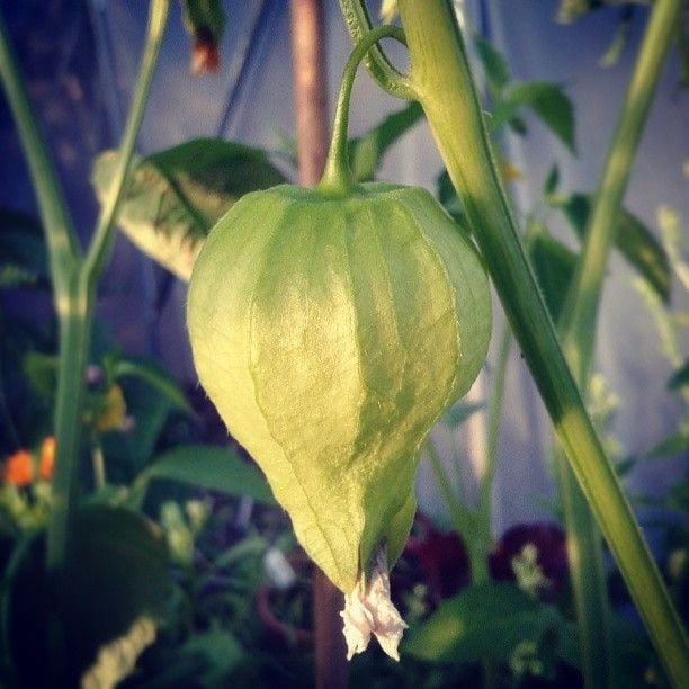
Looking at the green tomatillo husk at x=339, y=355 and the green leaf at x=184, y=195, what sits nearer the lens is the green tomatillo husk.
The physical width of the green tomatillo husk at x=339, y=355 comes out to 3 cm.
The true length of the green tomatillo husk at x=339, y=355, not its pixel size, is 6 cm.
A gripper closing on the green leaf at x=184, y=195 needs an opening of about 3 cm.
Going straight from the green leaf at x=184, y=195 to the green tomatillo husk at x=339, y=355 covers 8 cm.
